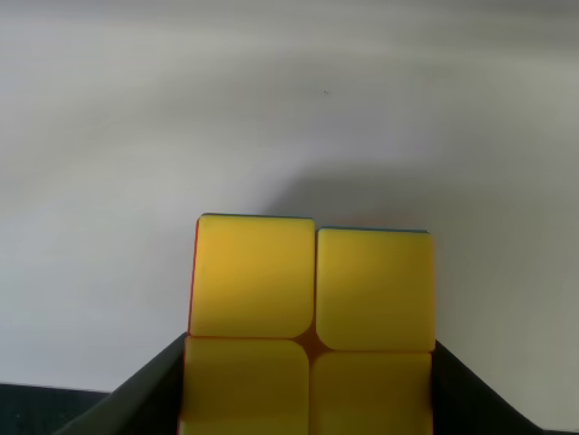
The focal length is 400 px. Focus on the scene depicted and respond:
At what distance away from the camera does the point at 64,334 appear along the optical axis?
198mm

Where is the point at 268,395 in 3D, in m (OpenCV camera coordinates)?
(-0.004, 0.036, 0.079)

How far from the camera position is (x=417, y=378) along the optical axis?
0.080 metres

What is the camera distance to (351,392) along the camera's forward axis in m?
0.079

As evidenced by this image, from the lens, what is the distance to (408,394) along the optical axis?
0.079 metres

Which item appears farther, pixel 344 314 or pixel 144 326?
pixel 144 326

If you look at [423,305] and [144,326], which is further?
[144,326]

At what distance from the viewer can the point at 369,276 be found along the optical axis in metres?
0.083

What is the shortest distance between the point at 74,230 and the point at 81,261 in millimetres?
16

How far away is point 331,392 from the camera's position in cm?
7.9

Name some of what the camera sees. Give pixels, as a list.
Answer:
- white shelf floor [323,121]

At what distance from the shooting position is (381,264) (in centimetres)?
8.4

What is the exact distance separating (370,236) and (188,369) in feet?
0.151

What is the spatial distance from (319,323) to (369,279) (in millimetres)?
14

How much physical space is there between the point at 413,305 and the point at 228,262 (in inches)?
1.57

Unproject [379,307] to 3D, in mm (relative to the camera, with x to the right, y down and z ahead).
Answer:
(19, 19, 82)

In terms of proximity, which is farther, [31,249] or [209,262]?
[31,249]

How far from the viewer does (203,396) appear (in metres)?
0.078
